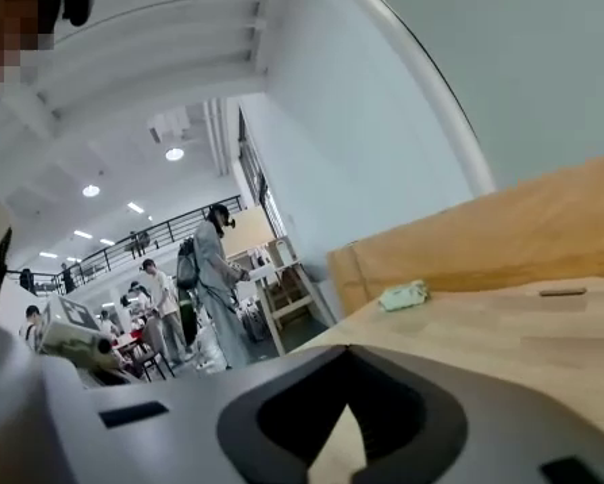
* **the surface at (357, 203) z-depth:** 1047 mm.
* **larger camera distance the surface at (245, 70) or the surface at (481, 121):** The surface at (245, 70).
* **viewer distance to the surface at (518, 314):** 268 mm.
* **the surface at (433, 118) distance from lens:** 487 mm.
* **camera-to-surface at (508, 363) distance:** 197 mm.
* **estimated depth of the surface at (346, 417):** 300 mm.
